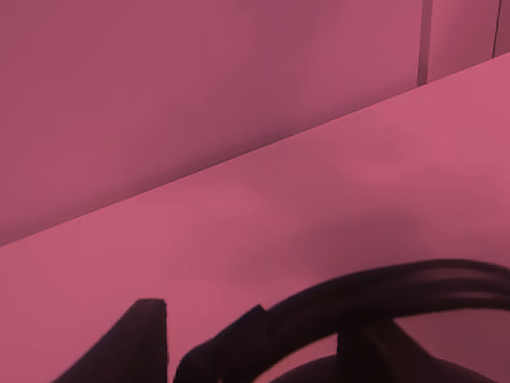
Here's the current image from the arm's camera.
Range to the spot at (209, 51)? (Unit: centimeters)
46.3 centimetres.
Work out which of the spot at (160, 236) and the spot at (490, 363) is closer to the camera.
The spot at (490, 363).
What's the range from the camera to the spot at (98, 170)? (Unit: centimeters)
47.0 centimetres.
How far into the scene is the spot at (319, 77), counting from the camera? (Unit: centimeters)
52.5 centimetres.
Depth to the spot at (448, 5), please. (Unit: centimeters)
56.1 centimetres.
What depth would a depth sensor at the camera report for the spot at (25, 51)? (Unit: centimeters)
40.4 centimetres.
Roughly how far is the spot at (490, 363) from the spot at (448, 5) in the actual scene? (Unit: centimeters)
33.3 centimetres.
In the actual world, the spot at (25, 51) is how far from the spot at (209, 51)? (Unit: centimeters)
11.7 centimetres.
